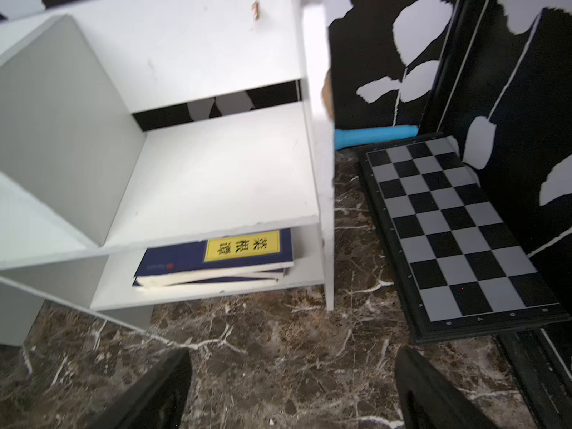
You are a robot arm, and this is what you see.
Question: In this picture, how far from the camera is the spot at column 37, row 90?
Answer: 16.8 cm

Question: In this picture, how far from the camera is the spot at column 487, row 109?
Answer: 41.3 cm

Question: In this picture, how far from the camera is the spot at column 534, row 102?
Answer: 33.1 cm

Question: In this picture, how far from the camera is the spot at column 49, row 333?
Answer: 43.7 cm

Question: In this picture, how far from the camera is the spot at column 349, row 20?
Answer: 41.9 cm

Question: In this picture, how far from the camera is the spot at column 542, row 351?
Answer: 34.1 cm

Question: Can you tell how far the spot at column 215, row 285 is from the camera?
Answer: 30.1 cm

